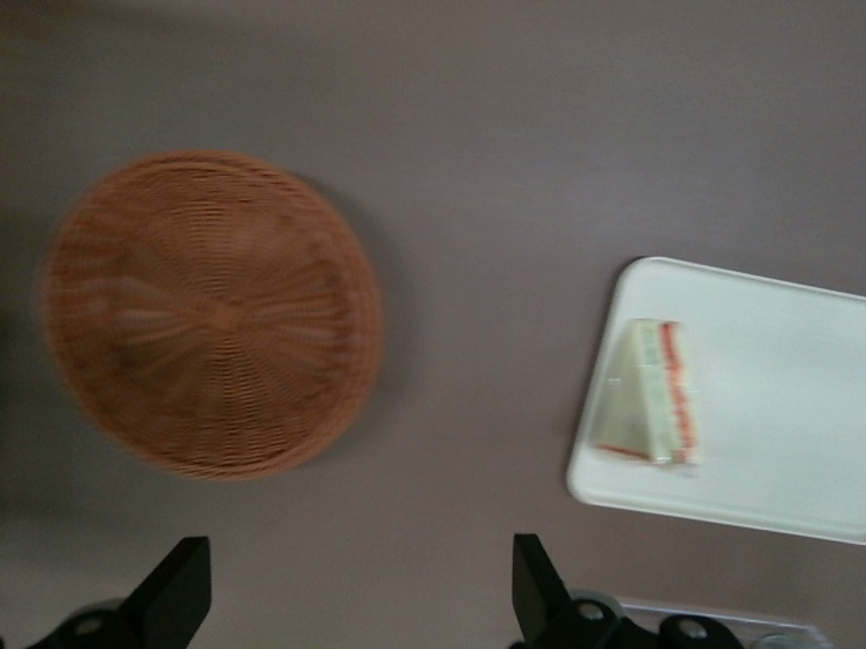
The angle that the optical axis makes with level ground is 80 degrees.
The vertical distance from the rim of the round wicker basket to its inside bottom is 1.6 in.
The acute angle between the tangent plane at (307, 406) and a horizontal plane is 40 degrees.
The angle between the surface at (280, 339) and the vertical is 85 degrees.
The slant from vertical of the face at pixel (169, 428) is 56 degrees.
